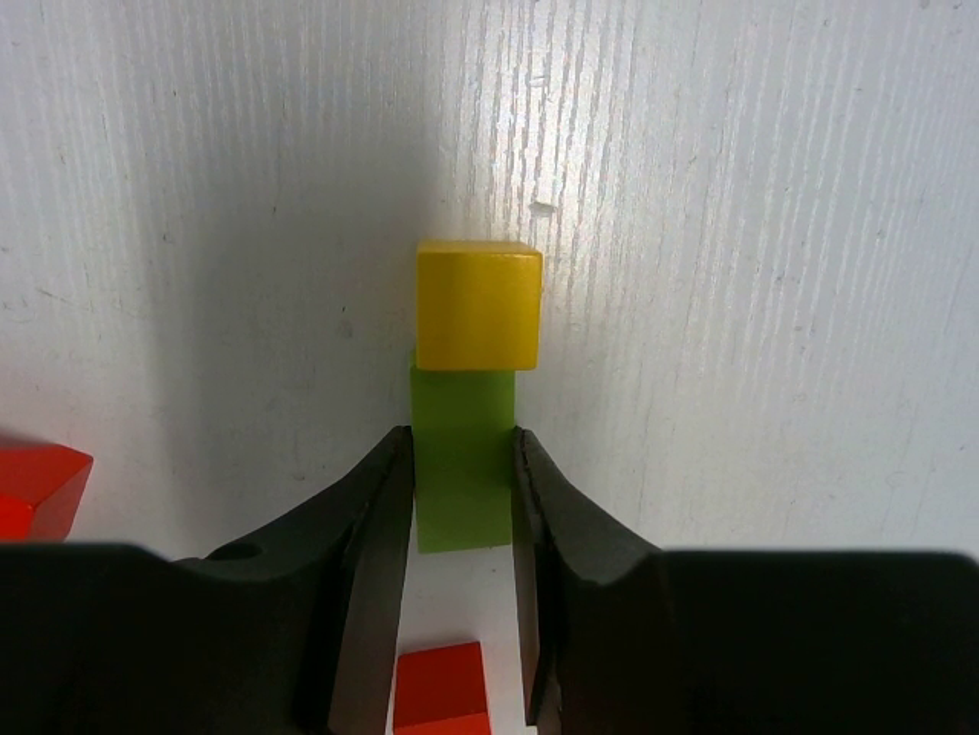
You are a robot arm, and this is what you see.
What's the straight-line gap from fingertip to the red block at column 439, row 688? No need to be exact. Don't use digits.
seven centimetres

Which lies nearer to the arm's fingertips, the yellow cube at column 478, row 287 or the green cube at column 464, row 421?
the green cube

